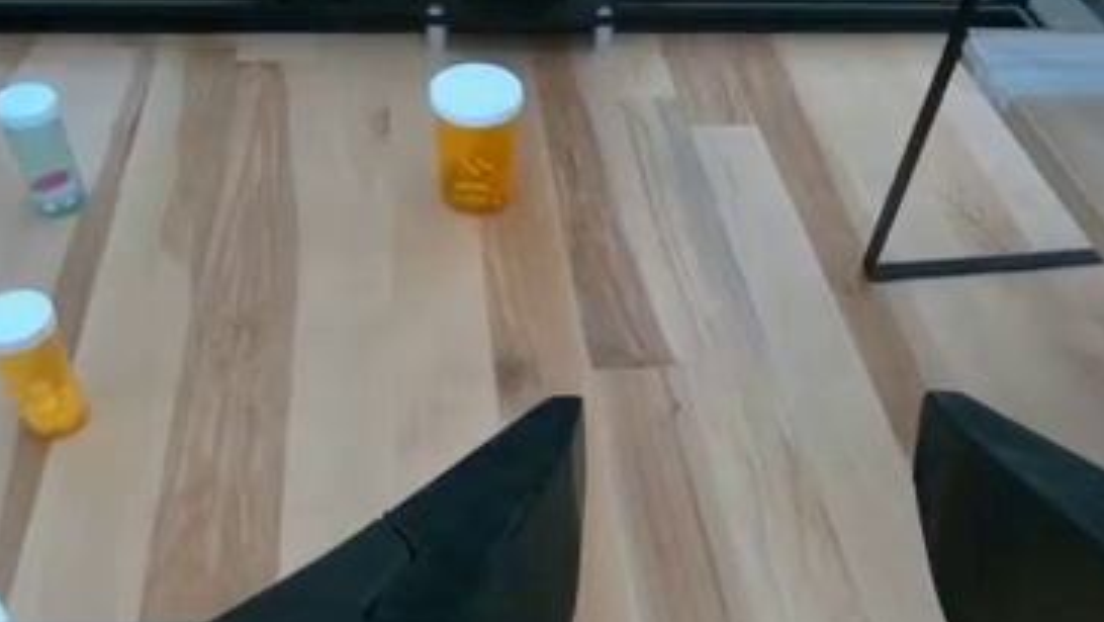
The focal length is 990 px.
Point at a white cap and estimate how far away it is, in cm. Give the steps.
Location: (477, 98)
Endpoints: (429, 95), (523, 95)
Size in the image = 523 - 429 = 94 px
Real size ≈ 4.6 cm
Distance = focal length · real size / size in the image = 990 · 4.6 / 94 = 48.4 cm
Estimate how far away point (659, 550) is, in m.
0.392
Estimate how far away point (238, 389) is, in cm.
42.1
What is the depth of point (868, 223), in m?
0.556
